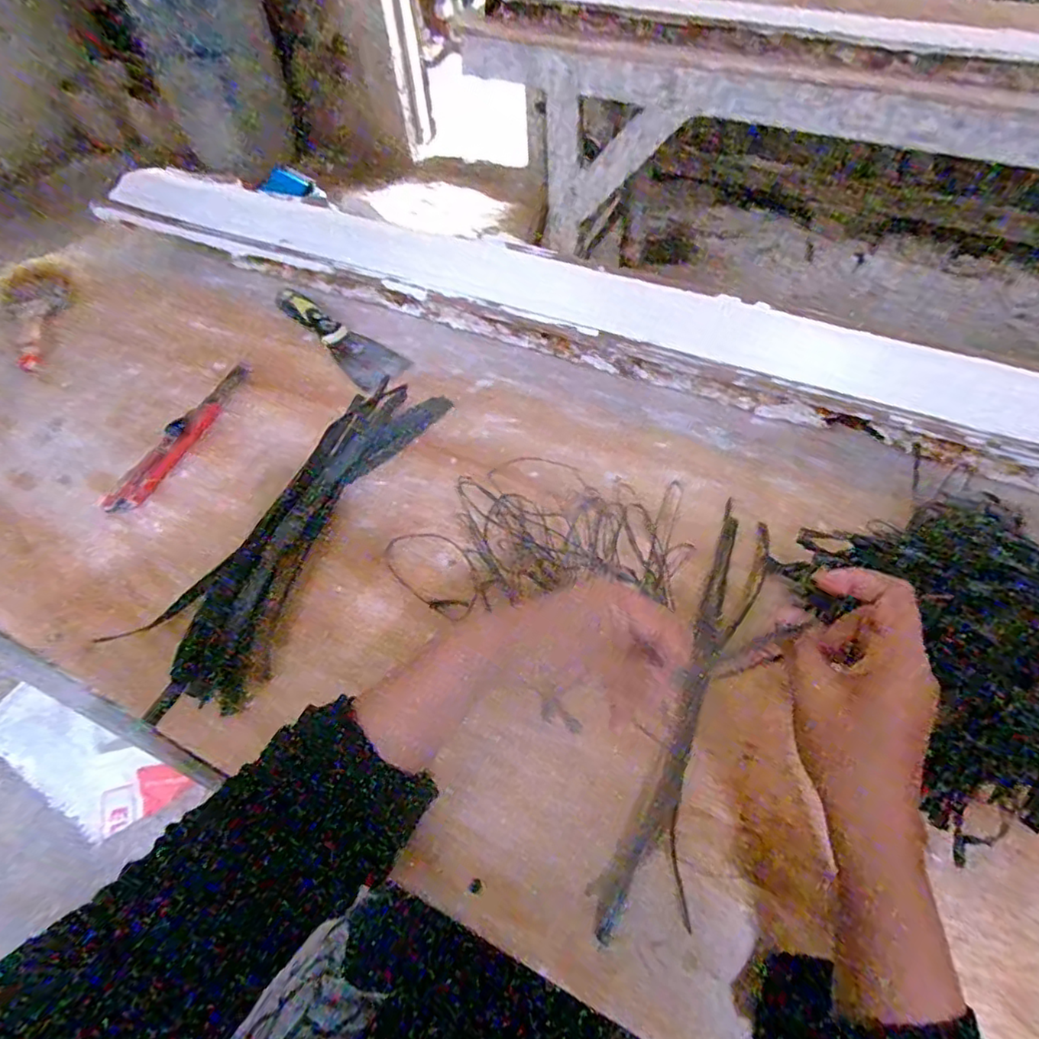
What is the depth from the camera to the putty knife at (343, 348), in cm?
66.3
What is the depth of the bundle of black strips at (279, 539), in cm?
49.7
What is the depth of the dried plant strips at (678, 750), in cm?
40.4
